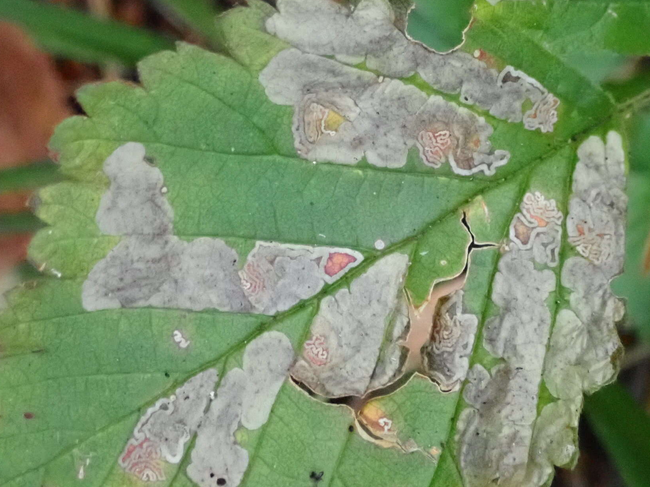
Tell me how long the blotch mine on leaf at (587,301) is, end to end.
Options: 0.04 m | 0.06 m | 0.01 m | 0.02 m
0.02 m
Estimate depth: the blotch mine on leaf at (587,301).
Options: 0.14 m | 0.58 m | 0.28 m | 0.07 m
0.07 m
